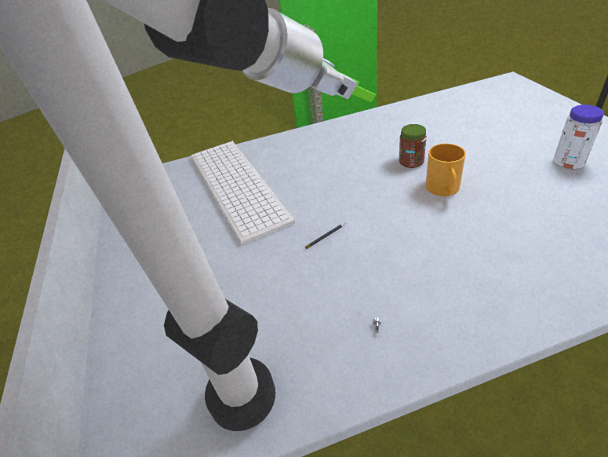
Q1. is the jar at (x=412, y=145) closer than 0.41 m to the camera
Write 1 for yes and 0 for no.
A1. 0

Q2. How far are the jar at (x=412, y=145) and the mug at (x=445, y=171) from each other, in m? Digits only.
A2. 0.129

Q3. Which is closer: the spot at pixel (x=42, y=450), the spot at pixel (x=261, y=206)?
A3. spot at pixel (x=42, y=450)

